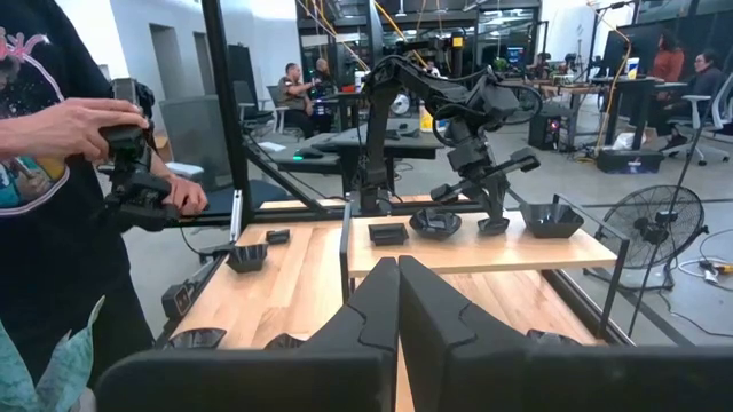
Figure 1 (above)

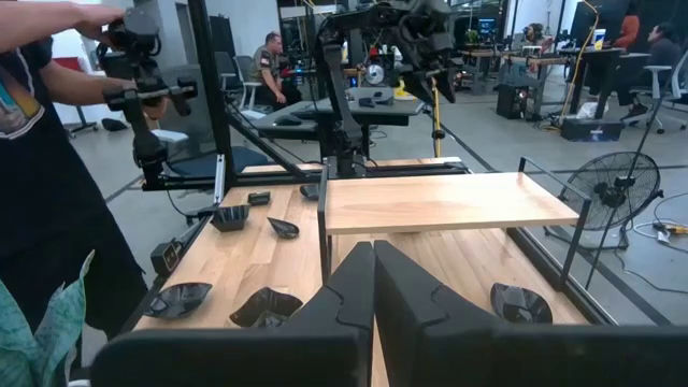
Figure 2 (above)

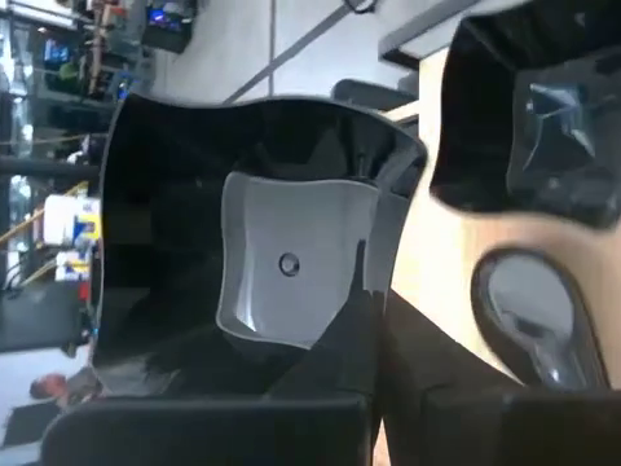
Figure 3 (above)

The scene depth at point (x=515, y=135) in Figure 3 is 0.2 m.
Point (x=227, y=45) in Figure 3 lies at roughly 3.6 m from the camera.
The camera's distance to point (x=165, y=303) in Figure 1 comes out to 0.7 m.
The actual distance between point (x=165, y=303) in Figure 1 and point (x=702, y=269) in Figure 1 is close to 2.9 m.
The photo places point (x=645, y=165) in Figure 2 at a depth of 2.0 m.
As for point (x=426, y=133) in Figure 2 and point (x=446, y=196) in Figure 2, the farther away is point (x=426, y=133) in Figure 2.
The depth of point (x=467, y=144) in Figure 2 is 3.8 m.
